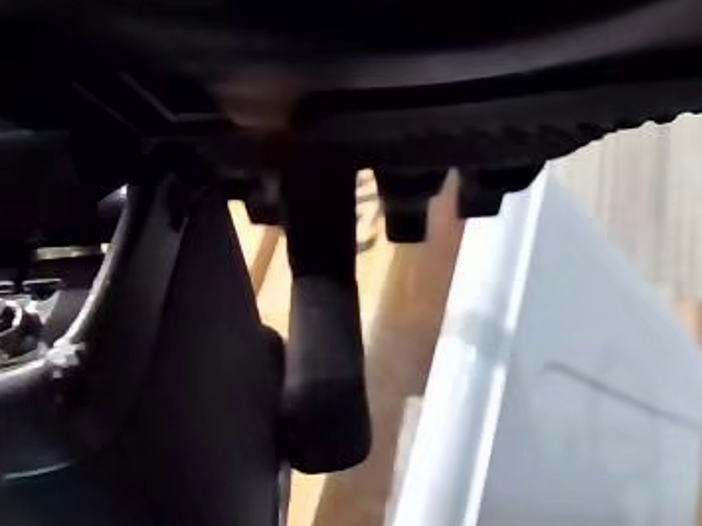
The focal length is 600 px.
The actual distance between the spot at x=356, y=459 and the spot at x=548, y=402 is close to 9.7 in.
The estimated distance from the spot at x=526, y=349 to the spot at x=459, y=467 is 2.9 in.
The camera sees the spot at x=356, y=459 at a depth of 4.3 in.
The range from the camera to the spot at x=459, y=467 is 10.2 in.
